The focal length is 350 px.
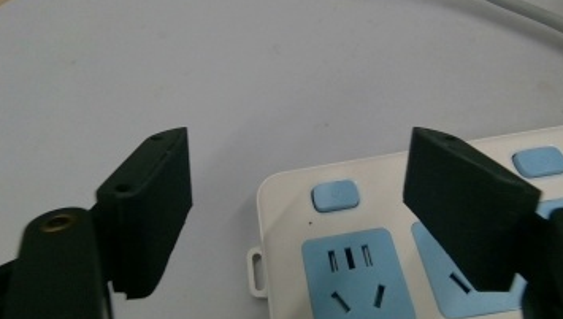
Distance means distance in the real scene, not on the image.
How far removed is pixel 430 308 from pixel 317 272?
4.0cm

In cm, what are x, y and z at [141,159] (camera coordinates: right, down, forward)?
(-3.3, 0.0, 8.2)

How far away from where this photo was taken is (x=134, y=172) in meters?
0.076

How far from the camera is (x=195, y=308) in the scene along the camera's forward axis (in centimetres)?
15.3

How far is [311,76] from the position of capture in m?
0.208

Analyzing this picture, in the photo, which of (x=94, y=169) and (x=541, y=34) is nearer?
(x=94, y=169)

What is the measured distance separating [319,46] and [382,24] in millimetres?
46

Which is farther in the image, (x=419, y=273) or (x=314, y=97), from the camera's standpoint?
(x=314, y=97)

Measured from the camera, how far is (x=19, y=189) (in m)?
0.187

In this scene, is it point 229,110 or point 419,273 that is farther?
point 229,110

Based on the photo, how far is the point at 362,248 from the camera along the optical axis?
13.2cm

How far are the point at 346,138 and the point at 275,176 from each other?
5.6 cm

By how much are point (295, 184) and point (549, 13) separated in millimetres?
192

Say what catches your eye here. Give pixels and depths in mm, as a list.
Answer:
- blue switch (335, 196): 141 mm

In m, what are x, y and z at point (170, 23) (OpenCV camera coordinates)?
(-0.079, -0.098, 0.241)

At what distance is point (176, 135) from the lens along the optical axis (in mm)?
95

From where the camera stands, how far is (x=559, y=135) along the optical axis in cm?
14.7

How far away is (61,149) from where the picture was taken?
19.8 centimetres
